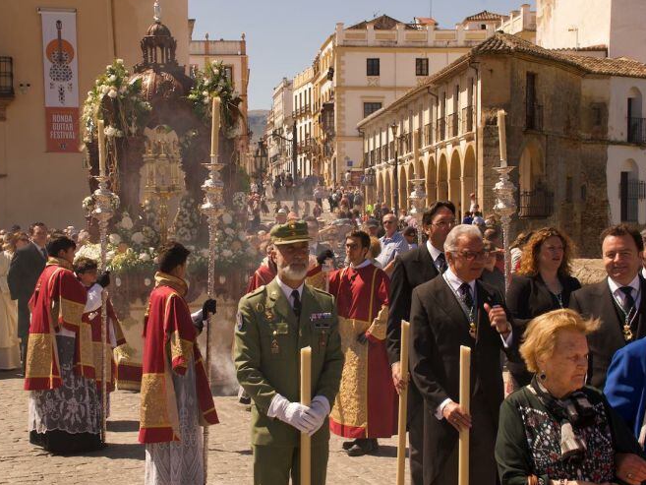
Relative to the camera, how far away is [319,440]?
5.30 meters

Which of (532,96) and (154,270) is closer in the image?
(154,270)

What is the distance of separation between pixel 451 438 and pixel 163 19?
22557 millimetres

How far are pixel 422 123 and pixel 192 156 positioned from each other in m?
32.1

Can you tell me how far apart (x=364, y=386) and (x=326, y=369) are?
3.27 m

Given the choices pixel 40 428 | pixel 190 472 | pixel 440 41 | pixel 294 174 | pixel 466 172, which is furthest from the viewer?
pixel 440 41

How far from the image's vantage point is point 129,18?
83.6 ft

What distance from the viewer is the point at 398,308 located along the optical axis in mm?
6728

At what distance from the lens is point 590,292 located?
5.45 m

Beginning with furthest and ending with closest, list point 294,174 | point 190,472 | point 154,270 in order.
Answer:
point 294,174
point 154,270
point 190,472

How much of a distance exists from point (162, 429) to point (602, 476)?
12.0 feet

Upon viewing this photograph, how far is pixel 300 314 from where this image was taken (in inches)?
213

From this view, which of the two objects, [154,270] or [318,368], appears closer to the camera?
[318,368]

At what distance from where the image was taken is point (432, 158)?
138 ft

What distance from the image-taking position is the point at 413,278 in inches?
269

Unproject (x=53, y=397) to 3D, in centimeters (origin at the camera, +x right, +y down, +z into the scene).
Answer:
(-247, 143, 849)

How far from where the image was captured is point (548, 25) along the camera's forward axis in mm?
47972

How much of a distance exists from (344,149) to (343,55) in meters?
6.71

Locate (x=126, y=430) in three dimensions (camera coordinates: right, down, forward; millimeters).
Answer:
(-1999, 1909, 9406)

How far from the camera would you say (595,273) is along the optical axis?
37.1 feet

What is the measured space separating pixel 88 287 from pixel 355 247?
262 centimetres

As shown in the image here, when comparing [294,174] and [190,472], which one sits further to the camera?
[294,174]

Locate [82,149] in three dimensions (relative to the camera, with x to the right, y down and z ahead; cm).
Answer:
(-348, -135, 1334)
